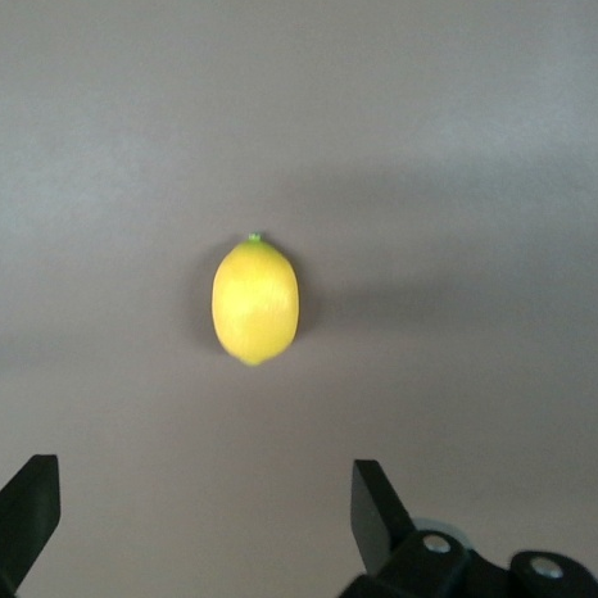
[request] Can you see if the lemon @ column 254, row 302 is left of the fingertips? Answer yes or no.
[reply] No
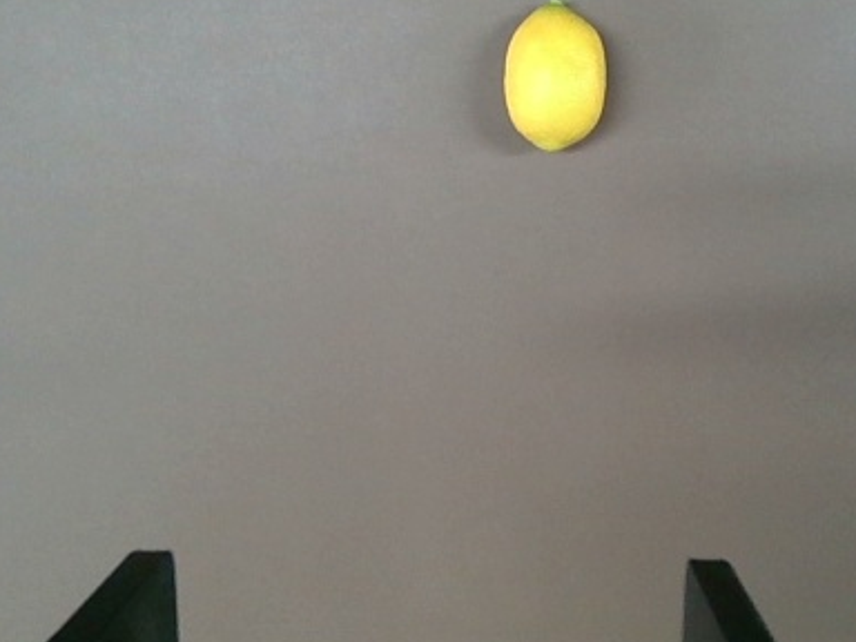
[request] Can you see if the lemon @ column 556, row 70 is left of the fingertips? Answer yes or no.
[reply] No
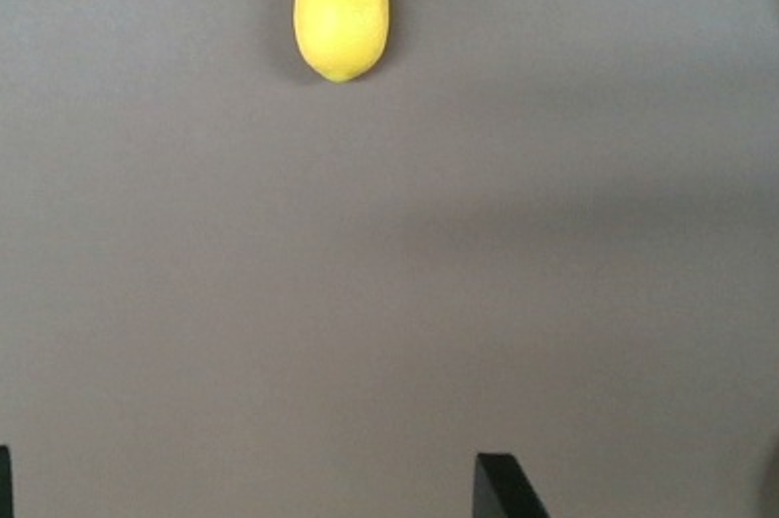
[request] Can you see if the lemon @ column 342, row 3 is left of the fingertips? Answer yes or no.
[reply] No
